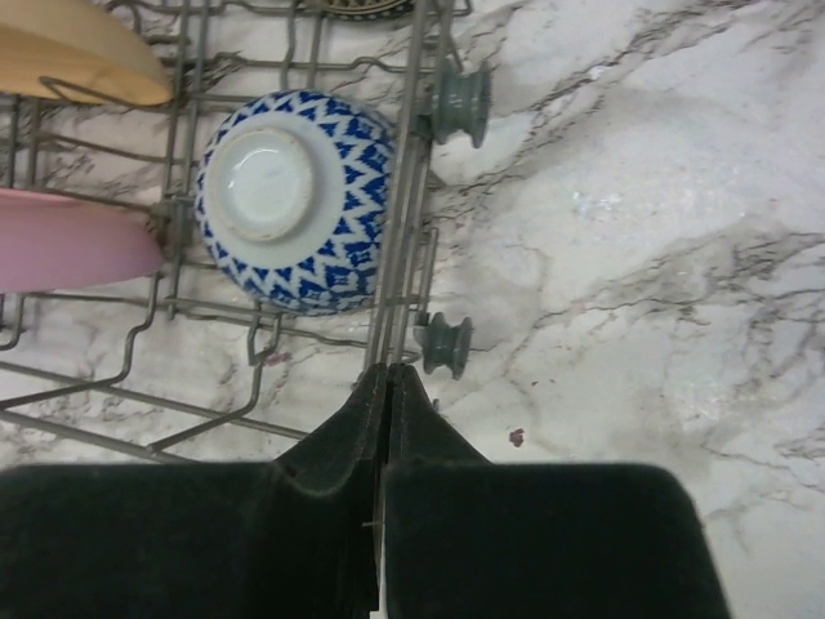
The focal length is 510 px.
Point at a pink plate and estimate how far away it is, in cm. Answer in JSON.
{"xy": [61, 241], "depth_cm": 22.1}
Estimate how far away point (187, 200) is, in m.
0.297
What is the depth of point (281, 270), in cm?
22.6
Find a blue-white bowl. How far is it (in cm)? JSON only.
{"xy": [293, 174], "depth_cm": 21.1}
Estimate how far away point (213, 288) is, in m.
0.300
